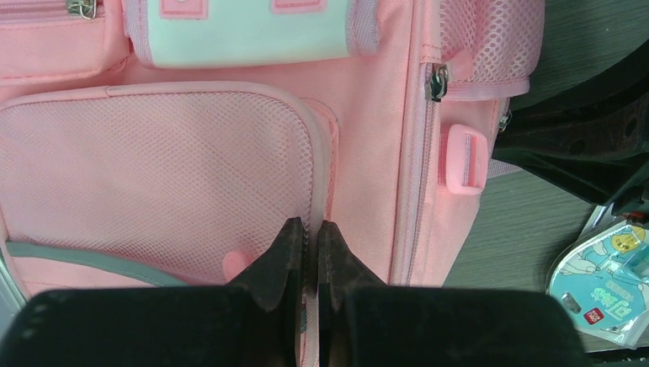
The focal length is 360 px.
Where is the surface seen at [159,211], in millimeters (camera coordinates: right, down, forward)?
(-74, 13, 161)

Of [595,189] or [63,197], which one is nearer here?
[63,197]

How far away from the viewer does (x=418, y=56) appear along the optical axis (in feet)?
0.505

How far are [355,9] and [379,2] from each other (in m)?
0.011

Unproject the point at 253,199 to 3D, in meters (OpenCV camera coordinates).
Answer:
(-0.029, 0.007, 0.148)

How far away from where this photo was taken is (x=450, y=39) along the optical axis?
169 mm

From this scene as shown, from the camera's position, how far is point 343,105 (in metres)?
0.159

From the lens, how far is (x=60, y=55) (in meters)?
0.157

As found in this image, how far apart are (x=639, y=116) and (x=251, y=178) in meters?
0.149

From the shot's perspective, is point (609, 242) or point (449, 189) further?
point (609, 242)

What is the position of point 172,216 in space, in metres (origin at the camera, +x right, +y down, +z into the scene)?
(-0.067, 0.015, 0.160)

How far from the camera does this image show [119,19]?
15.2cm

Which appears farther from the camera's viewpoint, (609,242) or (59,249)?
(609,242)

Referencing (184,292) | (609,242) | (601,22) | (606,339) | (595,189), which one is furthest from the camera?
(606,339)

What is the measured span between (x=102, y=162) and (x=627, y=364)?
1.334 ft

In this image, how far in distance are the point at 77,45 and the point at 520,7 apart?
20.1cm

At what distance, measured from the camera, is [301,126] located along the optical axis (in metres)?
0.136

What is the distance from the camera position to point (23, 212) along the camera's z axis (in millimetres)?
175

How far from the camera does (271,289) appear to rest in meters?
0.076

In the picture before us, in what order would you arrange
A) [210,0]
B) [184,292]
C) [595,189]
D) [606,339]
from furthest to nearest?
1. [606,339]
2. [595,189]
3. [210,0]
4. [184,292]

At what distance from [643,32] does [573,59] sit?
4.0cm

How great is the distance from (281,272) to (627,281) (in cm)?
30.3

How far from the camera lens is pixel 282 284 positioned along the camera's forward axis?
0.080 meters
